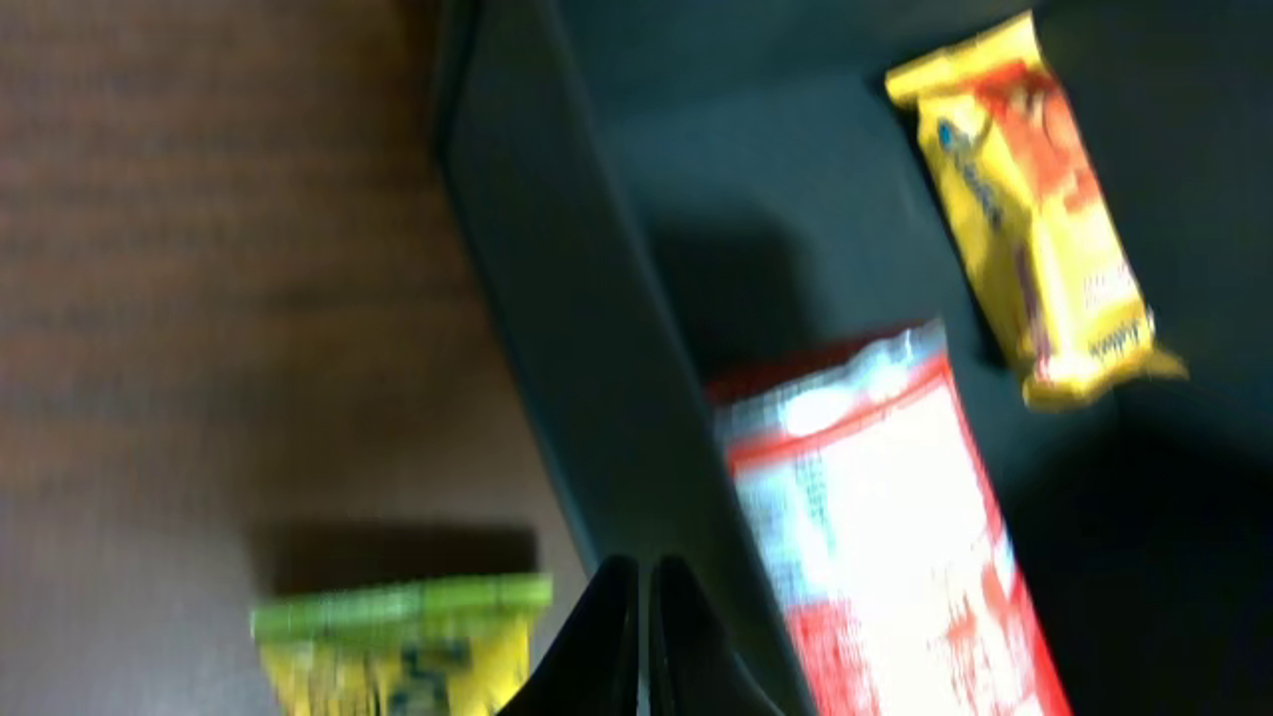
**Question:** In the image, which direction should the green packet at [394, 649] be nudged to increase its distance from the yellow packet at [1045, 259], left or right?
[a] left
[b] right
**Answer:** [a] left

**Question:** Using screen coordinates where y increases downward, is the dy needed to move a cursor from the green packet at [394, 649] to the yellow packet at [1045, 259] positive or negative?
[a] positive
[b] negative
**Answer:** [b] negative

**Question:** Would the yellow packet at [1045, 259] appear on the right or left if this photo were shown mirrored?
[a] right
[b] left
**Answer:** [b] left

